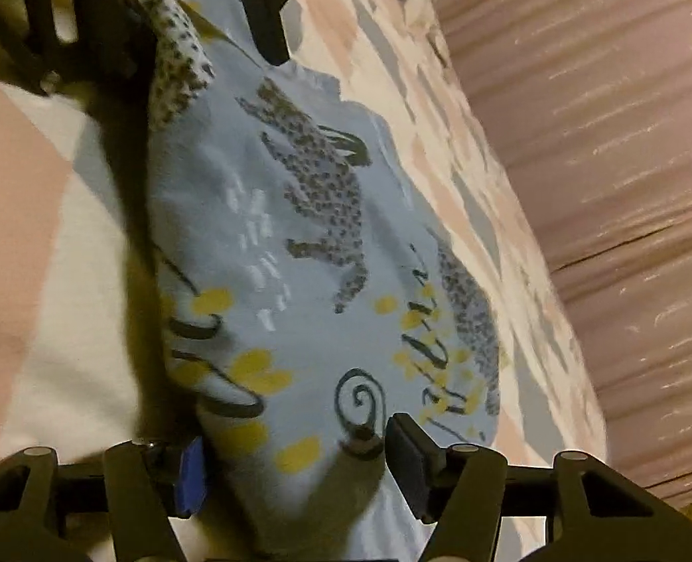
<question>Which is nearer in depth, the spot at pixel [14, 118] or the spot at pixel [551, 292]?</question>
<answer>spot at pixel [14, 118]</answer>
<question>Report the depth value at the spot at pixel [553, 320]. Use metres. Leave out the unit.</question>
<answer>1.067</answer>
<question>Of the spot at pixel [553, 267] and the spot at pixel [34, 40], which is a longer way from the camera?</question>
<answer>spot at pixel [553, 267]</answer>
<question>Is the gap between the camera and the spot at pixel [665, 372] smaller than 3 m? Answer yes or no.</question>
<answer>Yes.</answer>
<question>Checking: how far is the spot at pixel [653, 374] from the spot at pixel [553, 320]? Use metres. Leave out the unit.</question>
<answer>1.036</answer>
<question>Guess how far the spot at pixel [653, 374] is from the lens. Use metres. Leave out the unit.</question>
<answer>1.694</answer>
